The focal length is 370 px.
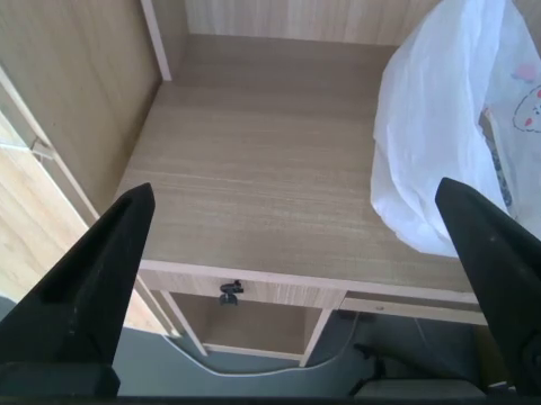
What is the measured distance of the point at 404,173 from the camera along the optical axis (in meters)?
0.420

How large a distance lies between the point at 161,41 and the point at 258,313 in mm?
697

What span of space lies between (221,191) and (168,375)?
0.748m

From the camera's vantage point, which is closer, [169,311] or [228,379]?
[169,311]

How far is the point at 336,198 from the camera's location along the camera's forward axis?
475mm

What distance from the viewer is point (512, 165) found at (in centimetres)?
48.0

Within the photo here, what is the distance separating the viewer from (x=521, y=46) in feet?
1.607

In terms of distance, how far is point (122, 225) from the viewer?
0.336ft

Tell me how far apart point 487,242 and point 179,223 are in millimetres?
383

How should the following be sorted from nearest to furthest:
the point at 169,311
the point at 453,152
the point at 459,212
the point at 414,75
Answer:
1. the point at 459,212
2. the point at 453,152
3. the point at 414,75
4. the point at 169,311

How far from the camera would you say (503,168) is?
487 millimetres

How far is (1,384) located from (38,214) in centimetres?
50.7

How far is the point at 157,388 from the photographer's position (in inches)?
38.62

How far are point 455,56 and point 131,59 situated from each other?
16.00 inches

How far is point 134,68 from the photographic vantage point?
0.525m

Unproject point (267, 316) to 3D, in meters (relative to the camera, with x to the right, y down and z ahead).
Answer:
(-0.008, 0.303, 0.970)

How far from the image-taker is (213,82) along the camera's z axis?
1.970 feet

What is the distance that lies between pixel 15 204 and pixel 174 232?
0.232 metres

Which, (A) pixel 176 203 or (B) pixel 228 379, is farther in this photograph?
(B) pixel 228 379

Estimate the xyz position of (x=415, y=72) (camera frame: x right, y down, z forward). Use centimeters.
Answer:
(16.5, -14.8, 42.7)

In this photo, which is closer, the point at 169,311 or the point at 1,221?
the point at 1,221

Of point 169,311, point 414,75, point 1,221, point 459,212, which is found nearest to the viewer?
point 459,212

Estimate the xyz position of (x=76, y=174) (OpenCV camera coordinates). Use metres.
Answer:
(-0.233, -0.033, 0.434)
